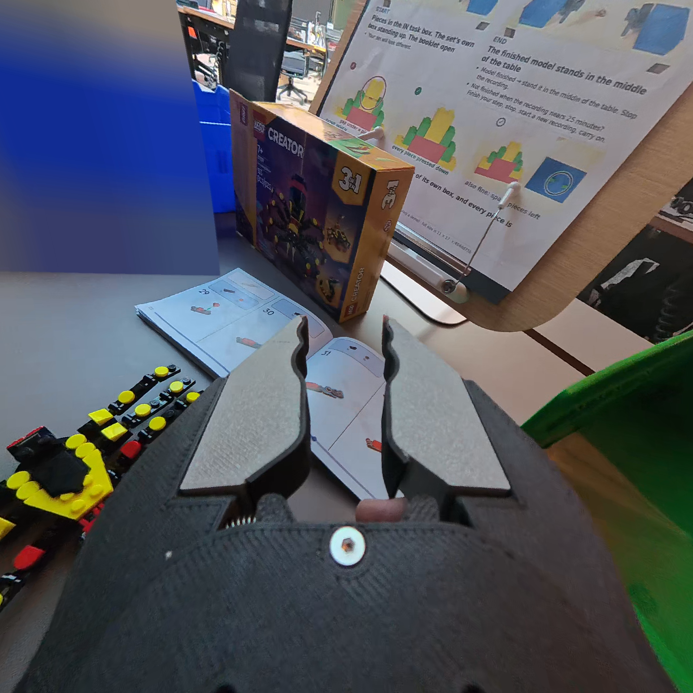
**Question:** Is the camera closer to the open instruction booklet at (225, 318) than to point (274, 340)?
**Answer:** no

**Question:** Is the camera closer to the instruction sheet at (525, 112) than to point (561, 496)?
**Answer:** no

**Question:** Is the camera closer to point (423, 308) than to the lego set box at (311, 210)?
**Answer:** no

